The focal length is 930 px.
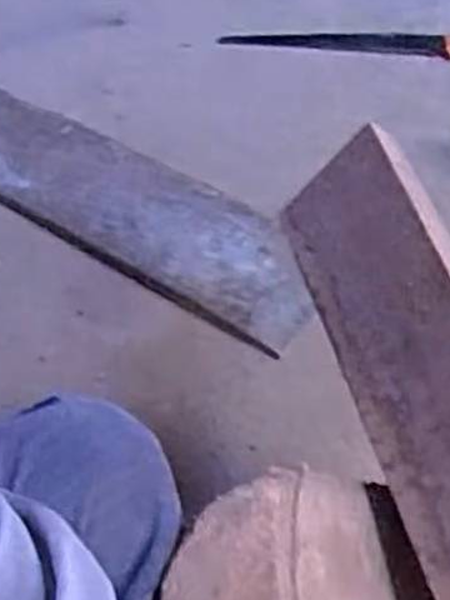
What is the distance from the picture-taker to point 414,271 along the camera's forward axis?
0.711 metres

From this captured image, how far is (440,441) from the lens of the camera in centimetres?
63.7

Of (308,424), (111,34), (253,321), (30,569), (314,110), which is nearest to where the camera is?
(30,569)

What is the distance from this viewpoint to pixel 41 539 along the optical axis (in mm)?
403

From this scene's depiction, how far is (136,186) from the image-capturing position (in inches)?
50.01

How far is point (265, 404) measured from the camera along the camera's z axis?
1.050 m

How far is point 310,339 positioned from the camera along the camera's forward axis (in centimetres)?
111.2

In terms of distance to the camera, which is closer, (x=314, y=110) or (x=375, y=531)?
(x=375, y=531)

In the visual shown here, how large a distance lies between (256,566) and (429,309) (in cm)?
23.8

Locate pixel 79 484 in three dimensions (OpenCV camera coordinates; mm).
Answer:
(-72, 92, 459)

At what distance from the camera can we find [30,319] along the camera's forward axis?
46.02 inches

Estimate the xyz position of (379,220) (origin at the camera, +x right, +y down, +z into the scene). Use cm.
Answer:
(12.4, -6.4, 75.8)

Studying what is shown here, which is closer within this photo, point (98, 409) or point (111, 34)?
point (98, 409)

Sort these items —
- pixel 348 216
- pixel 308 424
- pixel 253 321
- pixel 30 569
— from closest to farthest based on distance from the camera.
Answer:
pixel 30 569 < pixel 348 216 < pixel 308 424 < pixel 253 321

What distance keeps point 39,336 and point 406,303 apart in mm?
576

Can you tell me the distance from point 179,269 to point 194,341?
0.113 metres

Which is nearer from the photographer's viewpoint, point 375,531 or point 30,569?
point 30,569

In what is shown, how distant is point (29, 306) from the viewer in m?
1.182

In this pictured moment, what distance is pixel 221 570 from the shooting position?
55.2cm

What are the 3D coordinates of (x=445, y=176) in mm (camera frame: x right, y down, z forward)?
(300, -168, 1292)

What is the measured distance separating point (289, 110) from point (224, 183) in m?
0.220

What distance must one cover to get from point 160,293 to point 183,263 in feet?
0.165

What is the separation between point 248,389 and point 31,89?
0.775m
